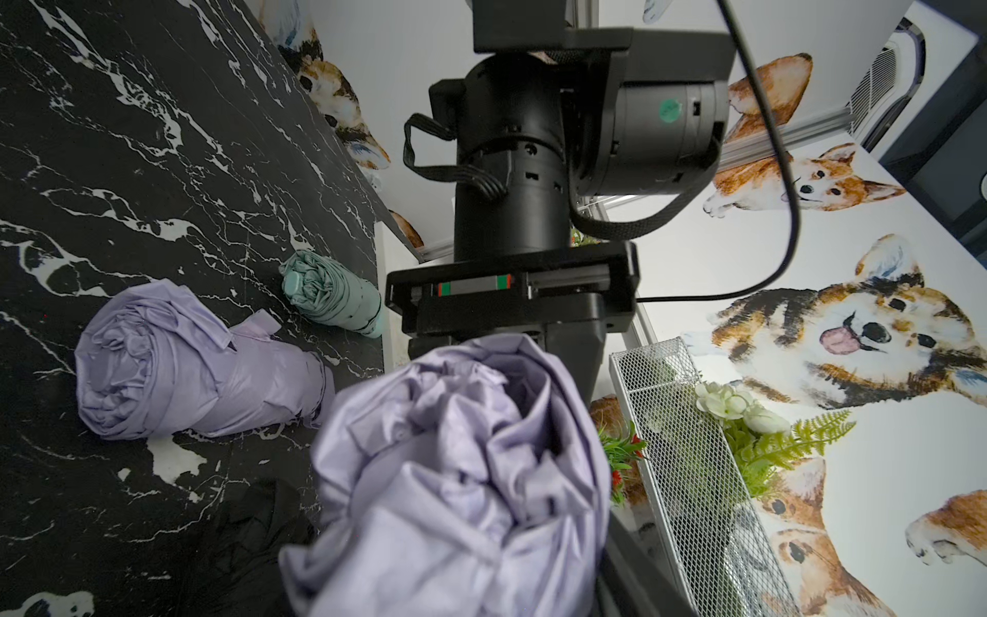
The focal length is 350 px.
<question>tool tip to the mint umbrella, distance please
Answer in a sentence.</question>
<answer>The mint umbrella is located 28.3cm from the end effector's fingertips.</answer>
